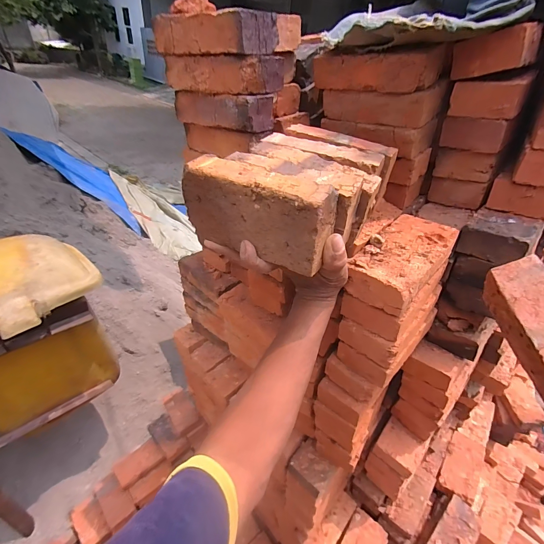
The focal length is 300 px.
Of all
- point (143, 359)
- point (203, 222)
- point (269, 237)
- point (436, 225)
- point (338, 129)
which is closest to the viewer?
point (269, 237)

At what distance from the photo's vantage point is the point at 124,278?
1.58m

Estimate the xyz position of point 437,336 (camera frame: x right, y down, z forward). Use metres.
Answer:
(0.277, 0.109, 0.510)

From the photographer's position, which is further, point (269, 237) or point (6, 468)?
point (6, 468)

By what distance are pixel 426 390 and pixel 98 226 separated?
2.02m

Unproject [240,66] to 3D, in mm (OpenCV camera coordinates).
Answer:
(-36, -237, 351)

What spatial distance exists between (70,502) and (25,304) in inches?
31.97

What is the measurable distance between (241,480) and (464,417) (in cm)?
83.3

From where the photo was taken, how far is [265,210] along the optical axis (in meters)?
0.28

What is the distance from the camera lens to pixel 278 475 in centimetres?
65.0

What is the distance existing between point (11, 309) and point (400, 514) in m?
0.98

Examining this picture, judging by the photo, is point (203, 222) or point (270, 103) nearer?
point (203, 222)

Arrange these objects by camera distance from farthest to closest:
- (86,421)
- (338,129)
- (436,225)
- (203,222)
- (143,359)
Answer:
1. (143,359)
2. (86,421)
3. (338,129)
4. (436,225)
5. (203,222)

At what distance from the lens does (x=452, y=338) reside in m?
0.49

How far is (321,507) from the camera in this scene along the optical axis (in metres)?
0.63

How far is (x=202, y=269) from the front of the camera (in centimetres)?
66.4

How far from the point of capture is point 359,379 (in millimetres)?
440

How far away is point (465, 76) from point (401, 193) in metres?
0.16

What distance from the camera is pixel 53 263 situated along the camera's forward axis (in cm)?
71.5

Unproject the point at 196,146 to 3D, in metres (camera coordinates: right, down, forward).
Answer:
(-0.118, -0.197, 0.474)

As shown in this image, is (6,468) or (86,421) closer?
(6,468)

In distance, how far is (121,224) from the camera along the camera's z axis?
220.9 centimetres

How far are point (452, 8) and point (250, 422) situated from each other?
1.808 feet
